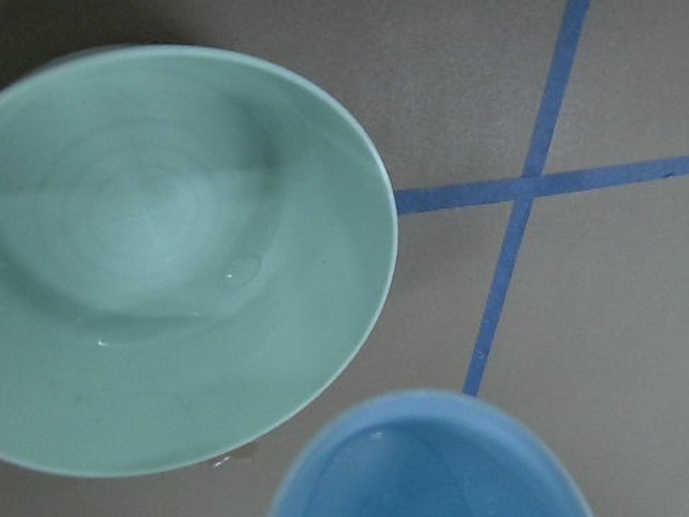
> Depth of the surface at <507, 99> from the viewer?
Estimated at 22.6 cm.
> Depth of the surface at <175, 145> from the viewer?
Estimated at 17.9 cm.
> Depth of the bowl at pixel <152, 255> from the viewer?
Estimated at 19.2 cm.
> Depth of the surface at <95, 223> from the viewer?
Estimated at 18.0 cm.
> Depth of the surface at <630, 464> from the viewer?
Estimated at 42.8 cm.
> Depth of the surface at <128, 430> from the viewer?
Estimated at 18.4 cm.
